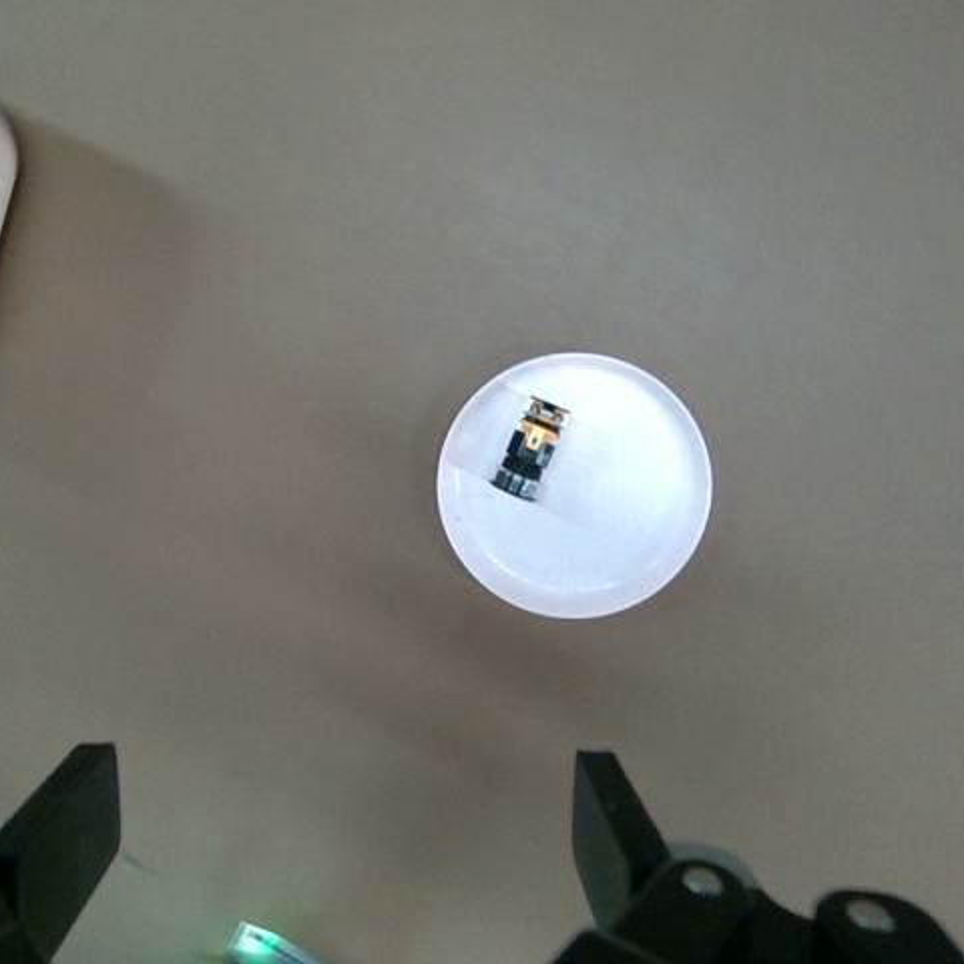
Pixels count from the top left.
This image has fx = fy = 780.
Q1. How far does the hand need to go straight ahead to be even with the white plate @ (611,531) (cm)?
A1. 38 cm in the pointing direction.

Q2. Lateral offset, tool tip to the white plate (cm)?
A2. It's 16 cm to the right.

